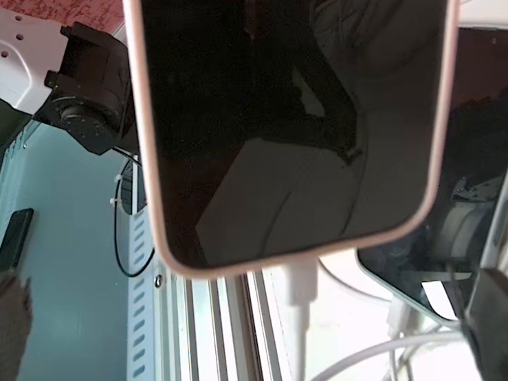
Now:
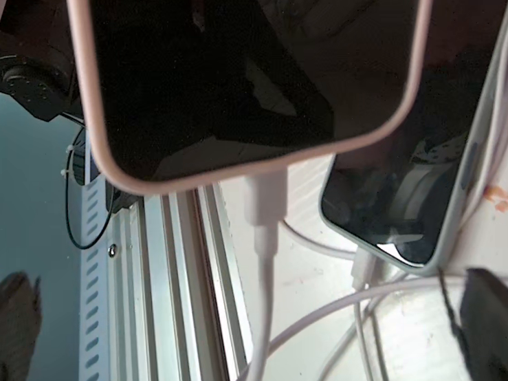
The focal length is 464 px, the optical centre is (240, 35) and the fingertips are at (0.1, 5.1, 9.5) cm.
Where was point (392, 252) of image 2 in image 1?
[430, 300]
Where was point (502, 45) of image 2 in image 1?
out of view
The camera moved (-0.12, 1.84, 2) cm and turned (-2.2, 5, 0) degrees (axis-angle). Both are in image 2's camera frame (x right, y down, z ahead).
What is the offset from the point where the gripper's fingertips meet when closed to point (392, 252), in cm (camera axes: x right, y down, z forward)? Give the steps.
Match in image 1: (430, 300)
Lens distortion: small, but non-square pixels can throw off triangulation
Depth ≈ 21.9 cm
Right of the camera ≈ 7.2 cm
Down from the camera ≈ 9.6 cm
Offset = (right, down, depth) − fingertips = (7.2, 9.6, 21.9) − (0.1, 5.1, 9.5) = (7.1, 4.5, 12.4) cm
Between the fingers? no
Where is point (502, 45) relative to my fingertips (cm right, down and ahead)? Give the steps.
Match in image 1: out of view, so can't triangulate
Depth ≈ 22.4 cm
Right of the camera = (x − centre x) × depth ÷ focal length = (502 − 240) × 22.4 ÷ 464 = 12.6 cm
Down from the camera = (y − centre y) × depth ÷ focal length = (45 − 35) × 22.4 ÷ 464 = 0.5 cm
Offset = (right, down, depth) − fingertips = (12.6, 0.5, 22.4) − (0.1, 5.1, 9.5) = (12.5, -4.6, 12.9) cm
Between the fingers? no
